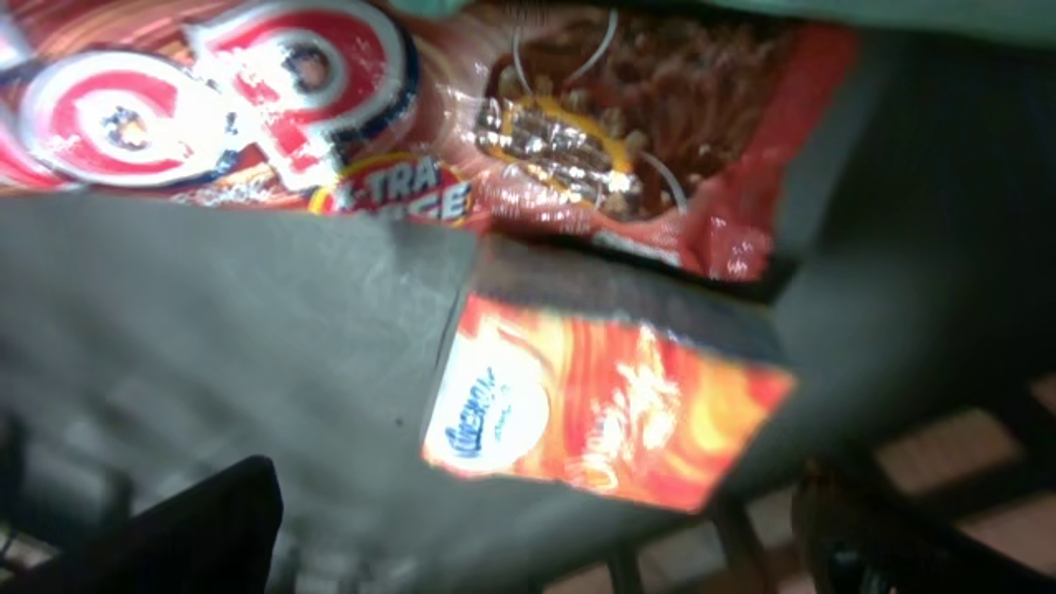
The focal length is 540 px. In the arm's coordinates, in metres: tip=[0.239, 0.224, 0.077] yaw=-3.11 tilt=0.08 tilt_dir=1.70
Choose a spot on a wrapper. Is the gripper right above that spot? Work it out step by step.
Wrapper: at (617, 380)
Where the gripper would land: (526, 403)
Error right in the picture: about 0.019 m
Error up in the picture: about 0.006 m
Picture right, in the arm's axes = (cos(yaw), sin(yaw)) = (cos(-3.11), sin(-3.11)) = (-1.000, -0.032)
Picture up, in the arm's axes = (-sin(yaw), cos(yaw)) = (0.032, -1.000)
Move = error right * picture right + error up * picture up = 0.019 * (-1.000, -0.032) + 0.006 * (0.032, -1.000) = (-0.019, -0.007) m
Target = tip + move = (0.239, 0.224) + (-0.019, -0.007) = (0.220, 0.217) m
Distance to move = sqrt((-0.019)^2 + (-0.007)^2) = 0.02025 m
Lined up (within 0.02 m)? 0.02025 >= 0.02, so no
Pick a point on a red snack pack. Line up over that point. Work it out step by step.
Red snack pack: at (603, 124)
Where the gripper would land: (526, 403)
Error right in the picture: about 0.014 m
Error up in the picture: about 0.056 m
Picture right, in the arm's axes = (cos(yaw), sin(yaw)) = (cos(-3.11), sin(-3.11)) = (-1.000, -0.032)
Picture up, in the arm's axes = (-sin(yaw), cos(yaw)) = (0.032, -1.000)
Move = error right * picture right + error up * picture up = 0.014 * (-1.000, -0.032) + 0.056 * (0.032, -1.000) = (-0.012, -0.056) m
Target = tip + move = (0.239, 0.224) + (-0.012, -0.056) = (0.227, 0.168) m
Distance to move = sqrt((-0.012)^2 + (-0.056)^2) = 0.057 m
Lined up already (within 0.02 m)? 0.057 >= 0.02, so no
